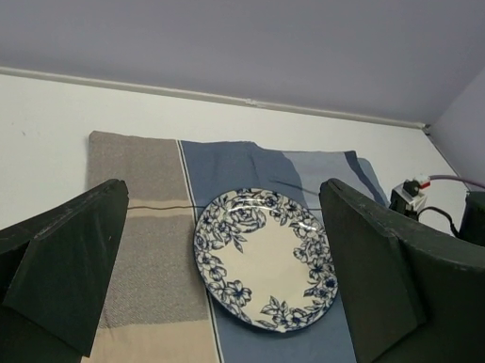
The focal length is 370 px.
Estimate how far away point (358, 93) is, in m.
0.873
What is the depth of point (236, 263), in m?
0.498
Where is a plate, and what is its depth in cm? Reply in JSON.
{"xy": [261, 249], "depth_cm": 52.8}
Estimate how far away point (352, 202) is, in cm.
11.2
